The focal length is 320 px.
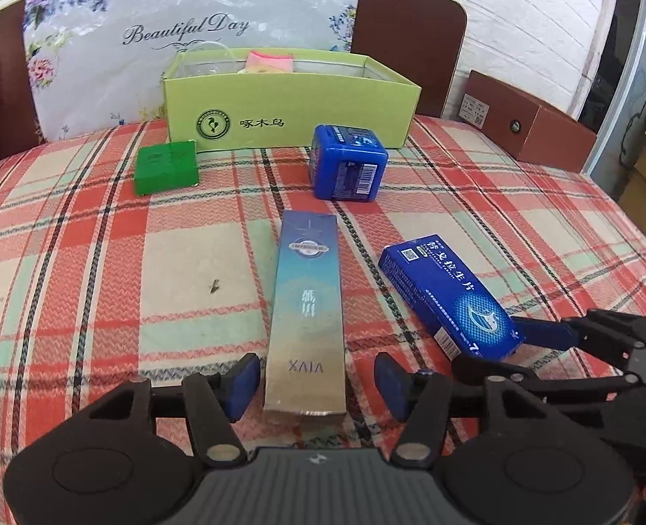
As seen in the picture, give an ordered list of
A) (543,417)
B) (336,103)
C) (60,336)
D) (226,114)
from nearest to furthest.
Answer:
(543,417) < (60,336) < (226,114) < (336,103)

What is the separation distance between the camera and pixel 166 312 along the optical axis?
0.586ft

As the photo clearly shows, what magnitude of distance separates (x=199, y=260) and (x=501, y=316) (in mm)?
211

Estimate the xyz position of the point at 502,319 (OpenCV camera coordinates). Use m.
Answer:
(0.121, 0.037, 0.191)

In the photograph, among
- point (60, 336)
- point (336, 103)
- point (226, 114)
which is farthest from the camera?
point (336, 103)

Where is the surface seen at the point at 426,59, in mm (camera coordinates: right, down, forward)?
(175, -347, 447)

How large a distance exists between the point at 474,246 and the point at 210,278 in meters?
0.229

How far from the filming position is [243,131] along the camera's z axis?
30.7 centimetres

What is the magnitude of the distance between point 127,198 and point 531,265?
0.389 m

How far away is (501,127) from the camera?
0.463 metres

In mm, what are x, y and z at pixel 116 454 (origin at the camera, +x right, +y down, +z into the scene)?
(-44, 40, 48)

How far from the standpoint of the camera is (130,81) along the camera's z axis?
33.4 cm

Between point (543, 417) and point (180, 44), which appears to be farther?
point (180, 44)

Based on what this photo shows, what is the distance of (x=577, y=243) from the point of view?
0.332m

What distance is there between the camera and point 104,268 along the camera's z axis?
0.633 ft

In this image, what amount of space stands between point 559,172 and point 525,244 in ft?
1.184

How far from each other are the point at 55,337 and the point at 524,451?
236mm

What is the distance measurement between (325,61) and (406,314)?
15.26 inches

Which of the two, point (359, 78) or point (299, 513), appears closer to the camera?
point (299, 513)

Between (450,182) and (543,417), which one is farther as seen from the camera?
(450,182)

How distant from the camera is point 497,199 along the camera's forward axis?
35.4cm

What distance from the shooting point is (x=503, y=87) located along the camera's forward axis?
0.432 meters

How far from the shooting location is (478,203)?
333 mm
